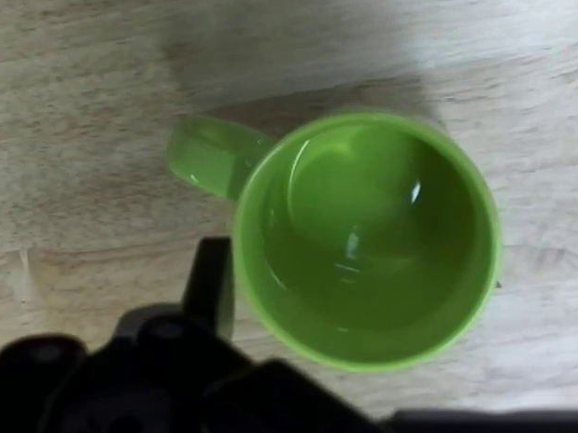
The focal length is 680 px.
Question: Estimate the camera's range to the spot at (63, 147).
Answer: 33 cm

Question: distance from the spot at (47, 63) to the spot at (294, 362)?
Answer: 18 cm

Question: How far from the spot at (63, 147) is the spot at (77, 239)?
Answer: 5 cm

